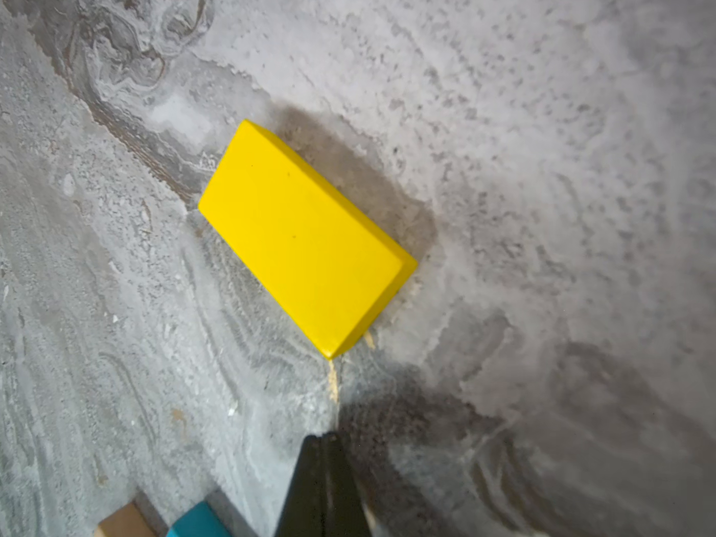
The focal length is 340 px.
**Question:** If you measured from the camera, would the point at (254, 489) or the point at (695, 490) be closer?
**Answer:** The point at (695, 490)

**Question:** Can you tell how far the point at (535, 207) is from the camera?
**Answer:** About 80 millimeters

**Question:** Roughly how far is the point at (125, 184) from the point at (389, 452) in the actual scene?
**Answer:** About 140 millimeters

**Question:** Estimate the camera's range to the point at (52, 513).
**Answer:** About 161 millimeters

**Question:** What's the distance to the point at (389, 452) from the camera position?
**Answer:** About 94 millimeters

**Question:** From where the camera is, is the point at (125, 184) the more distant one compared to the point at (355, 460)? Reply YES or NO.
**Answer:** YES

